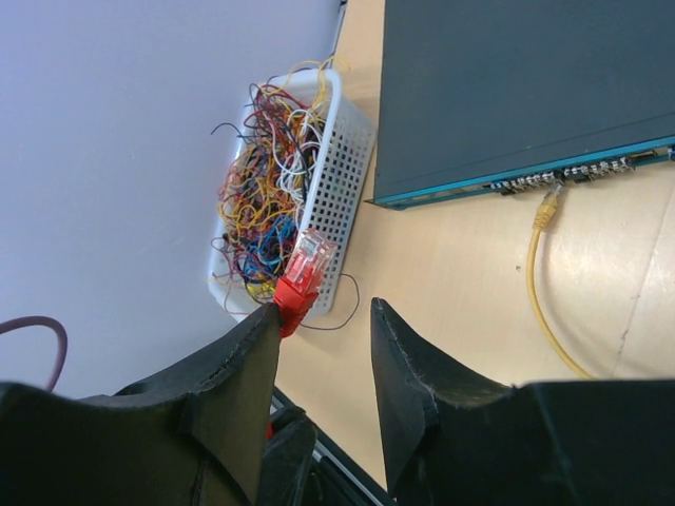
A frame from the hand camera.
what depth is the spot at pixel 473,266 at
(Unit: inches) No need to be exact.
Looks like 17 in.
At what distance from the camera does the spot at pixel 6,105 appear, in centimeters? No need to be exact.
About 51 cm from the camera.
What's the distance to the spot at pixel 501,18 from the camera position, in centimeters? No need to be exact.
The depth is 39 cm.
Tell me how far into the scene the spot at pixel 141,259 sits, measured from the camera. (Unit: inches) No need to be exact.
Approximately 25 in.
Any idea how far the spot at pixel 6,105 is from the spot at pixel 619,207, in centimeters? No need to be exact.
Somewhere around 68 cm.
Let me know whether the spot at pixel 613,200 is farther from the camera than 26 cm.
Yes
